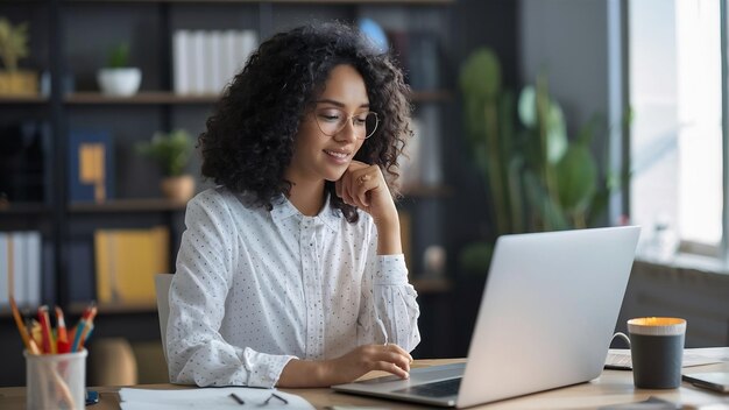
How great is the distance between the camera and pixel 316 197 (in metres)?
2.29

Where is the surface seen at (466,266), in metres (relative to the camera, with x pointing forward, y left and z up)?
(4.89, -0.42, -0.25)

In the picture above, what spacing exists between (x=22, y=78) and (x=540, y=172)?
2.06m

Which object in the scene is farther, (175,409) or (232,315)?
(232,315)

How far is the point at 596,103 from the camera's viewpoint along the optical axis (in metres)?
4.58

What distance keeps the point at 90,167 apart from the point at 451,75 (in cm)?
157

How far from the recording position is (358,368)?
6.20ft

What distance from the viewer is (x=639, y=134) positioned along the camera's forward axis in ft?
14.6

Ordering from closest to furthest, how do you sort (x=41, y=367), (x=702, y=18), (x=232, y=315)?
1. (x=41, y=367)
2. (x=232, y=315)
3. (x=702, y=18)

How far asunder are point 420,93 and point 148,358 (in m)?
1.58

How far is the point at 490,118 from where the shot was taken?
15.5ft

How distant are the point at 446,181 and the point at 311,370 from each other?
3.25 m

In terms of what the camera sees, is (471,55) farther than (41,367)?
Yes

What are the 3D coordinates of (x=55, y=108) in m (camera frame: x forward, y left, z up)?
(4.66, 1.23, 0.38)

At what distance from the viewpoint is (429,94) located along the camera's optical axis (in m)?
4.97

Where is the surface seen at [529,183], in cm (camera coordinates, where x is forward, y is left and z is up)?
(450, -63, 8)

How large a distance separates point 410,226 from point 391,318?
3.05 metres

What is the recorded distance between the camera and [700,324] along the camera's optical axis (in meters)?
3.90

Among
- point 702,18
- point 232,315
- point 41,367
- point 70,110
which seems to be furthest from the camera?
point 70,110

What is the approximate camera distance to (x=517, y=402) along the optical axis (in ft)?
5.72

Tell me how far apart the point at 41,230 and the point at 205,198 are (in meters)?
2.91

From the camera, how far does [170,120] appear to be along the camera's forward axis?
4953mm

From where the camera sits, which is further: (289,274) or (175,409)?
(289,274)
